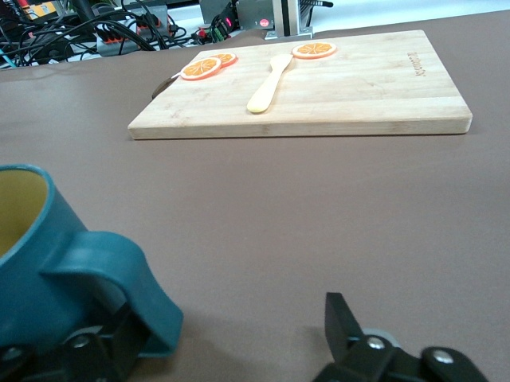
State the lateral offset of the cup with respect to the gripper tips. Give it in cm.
5.5 left
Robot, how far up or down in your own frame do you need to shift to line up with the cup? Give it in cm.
4.3 up
